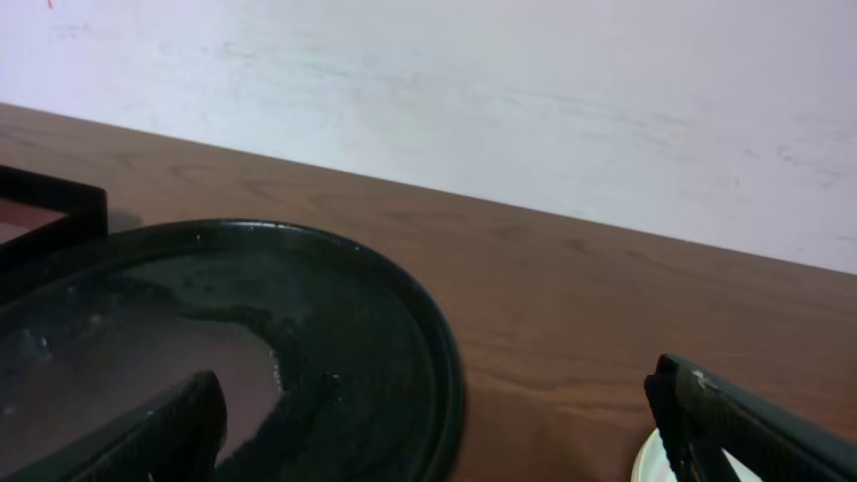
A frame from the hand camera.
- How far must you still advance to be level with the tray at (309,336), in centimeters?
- Roughly 20.1 centimeters.
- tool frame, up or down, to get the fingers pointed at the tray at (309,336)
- Down.
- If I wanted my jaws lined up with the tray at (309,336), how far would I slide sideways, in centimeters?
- Left 9.0 centimeters.
